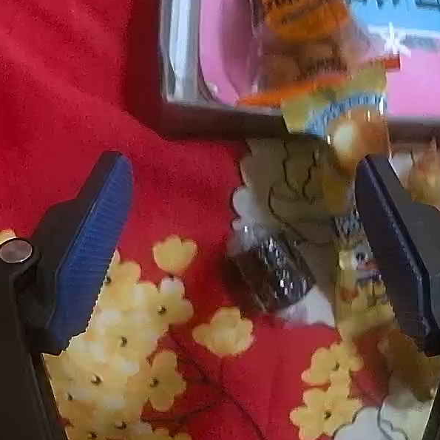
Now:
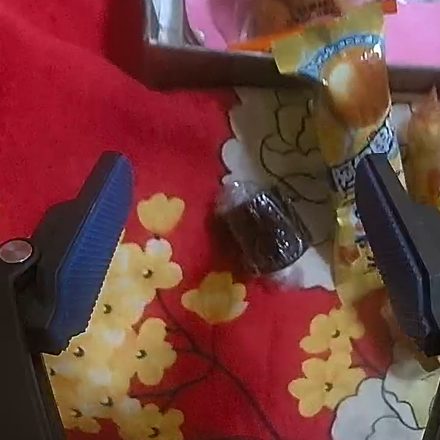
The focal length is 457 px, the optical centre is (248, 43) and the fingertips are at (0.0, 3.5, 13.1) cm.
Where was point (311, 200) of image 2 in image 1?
[315, 243]
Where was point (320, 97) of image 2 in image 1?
[325, 153]
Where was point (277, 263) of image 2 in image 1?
[282, 302]
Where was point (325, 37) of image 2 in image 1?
[331, 97]
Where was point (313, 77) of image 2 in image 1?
[319, 135]
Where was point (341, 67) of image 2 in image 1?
[345, 127]
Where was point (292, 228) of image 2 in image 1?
[296, 269]
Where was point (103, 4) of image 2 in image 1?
[121, 57]
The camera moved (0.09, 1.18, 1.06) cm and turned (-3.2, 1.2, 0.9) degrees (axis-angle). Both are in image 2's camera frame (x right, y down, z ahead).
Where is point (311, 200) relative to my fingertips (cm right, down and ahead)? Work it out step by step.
Match in image 1: (315, 243)
Lens distortion: too large to triangulate
Depth by eye: about 17.7 cm
Right of the camera: about 2.6 cm
Down from the camera: about 6.4 cm
From the fingertips = (right, down, depth) - fingertips = (2.6, 6.4, 17.7) - (0.0, 3.5, 13.1) = (2.6, 2.9, 4.6) cm
Is that point where the fingertips would close? no
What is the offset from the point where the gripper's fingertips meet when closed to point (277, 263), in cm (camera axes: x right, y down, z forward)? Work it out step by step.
Match in image 1: (282, 302)
Lens distortion: too large to triangulate
Depth by eye: about 14.4 cm
Right of the camera: about 1.0 cm
Down from the camera: about 7.6 cm
From the fingertips = (right, down, depth) - fingertips = (1.0, 7.6, 14.4) - (0.0, 3.5, 13.1) = (1.0, 4.1, 1.3) cm
Is that point where the fingertips would close? no
